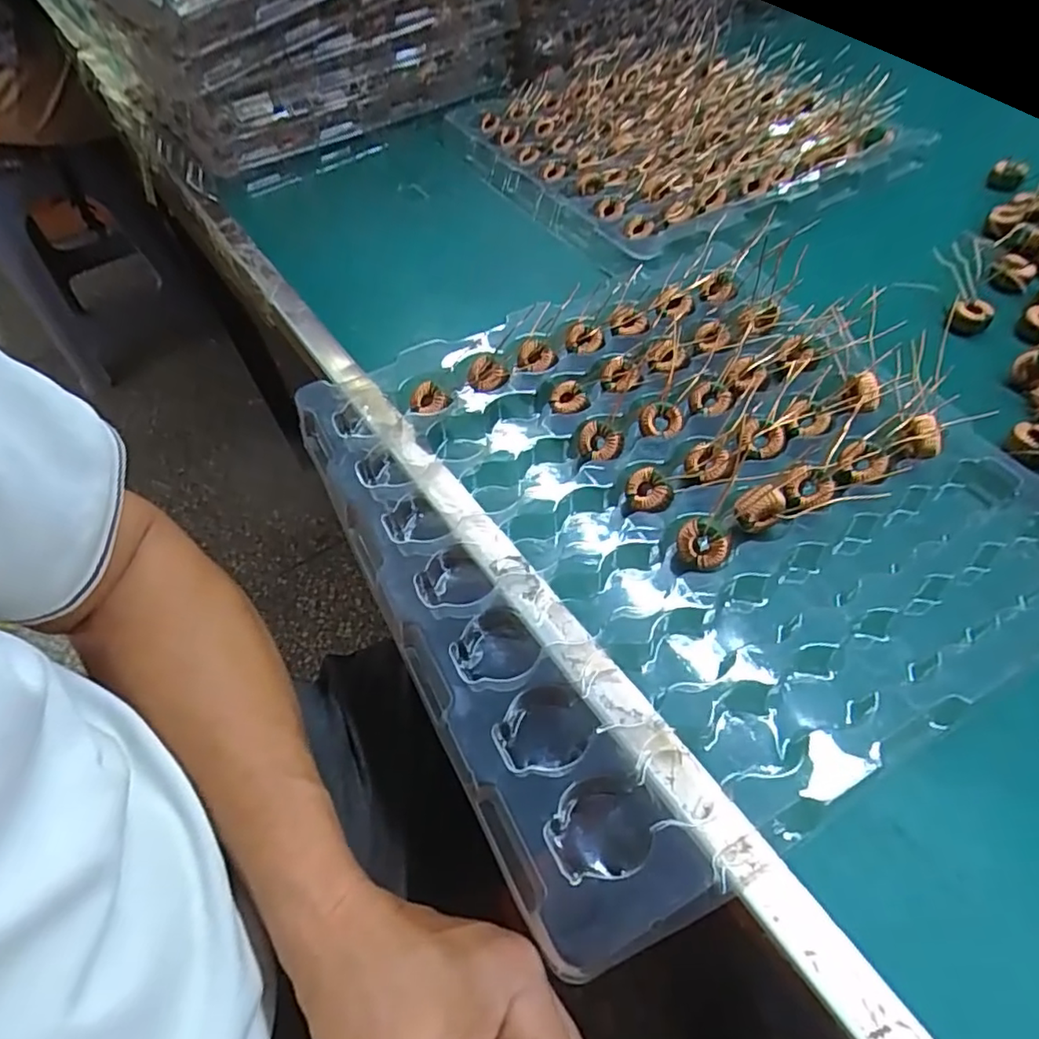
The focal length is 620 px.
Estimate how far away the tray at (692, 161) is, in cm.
53.7
